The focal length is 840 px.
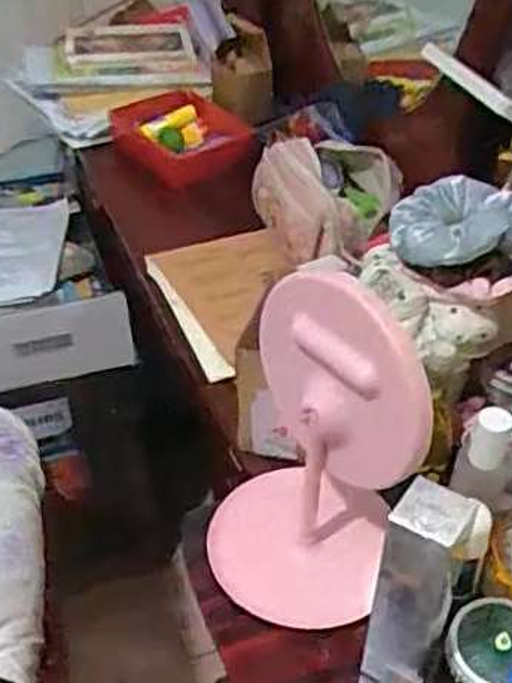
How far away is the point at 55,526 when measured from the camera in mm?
1364

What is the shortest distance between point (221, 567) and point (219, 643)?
6.8cm

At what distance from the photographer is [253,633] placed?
0.665 m

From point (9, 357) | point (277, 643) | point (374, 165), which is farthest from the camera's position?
point (9, 357)

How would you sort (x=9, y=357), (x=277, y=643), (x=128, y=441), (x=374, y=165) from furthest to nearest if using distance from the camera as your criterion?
1. (x=128, y=441)
2. (x=9, y=357)
3. (x=374, y=165)
4. (x=277, y=643)

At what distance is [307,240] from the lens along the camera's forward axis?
1023mm

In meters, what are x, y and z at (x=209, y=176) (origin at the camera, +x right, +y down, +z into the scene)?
(-0.074, -0.259, 1.366)

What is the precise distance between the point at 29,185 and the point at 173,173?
285 millimetres

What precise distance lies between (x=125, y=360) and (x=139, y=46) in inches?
22.67

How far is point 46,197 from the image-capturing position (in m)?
1.487

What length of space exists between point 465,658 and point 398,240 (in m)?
0.339

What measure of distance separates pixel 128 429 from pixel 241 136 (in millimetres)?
475

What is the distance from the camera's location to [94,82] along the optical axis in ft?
4.439

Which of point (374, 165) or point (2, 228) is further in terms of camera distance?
point (2, 228)

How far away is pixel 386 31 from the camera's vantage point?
128.2 cm

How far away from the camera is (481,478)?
0.663 meters

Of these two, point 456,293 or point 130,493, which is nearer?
point 456,293

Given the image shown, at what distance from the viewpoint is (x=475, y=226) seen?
0.687 m

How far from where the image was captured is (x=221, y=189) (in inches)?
55.38

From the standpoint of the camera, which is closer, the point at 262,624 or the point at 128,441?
the point at 262,624

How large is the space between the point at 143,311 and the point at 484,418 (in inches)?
24.62

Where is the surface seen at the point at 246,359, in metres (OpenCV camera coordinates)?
(-0.008, 0.017, 0.756)

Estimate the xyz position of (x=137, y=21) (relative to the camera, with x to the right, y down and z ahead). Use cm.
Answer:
(-19.9, -53.8, 149.0)
